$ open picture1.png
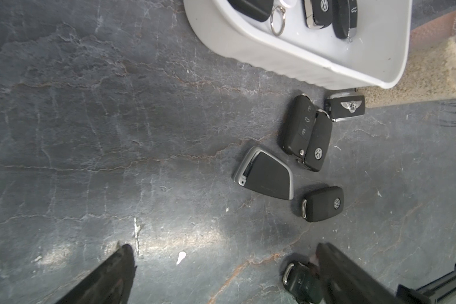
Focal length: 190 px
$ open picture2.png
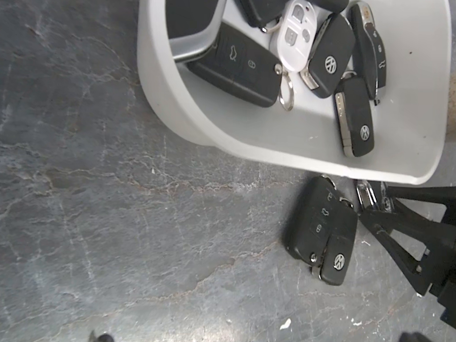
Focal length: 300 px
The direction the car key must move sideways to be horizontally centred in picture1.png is left.
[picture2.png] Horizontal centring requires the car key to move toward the left.
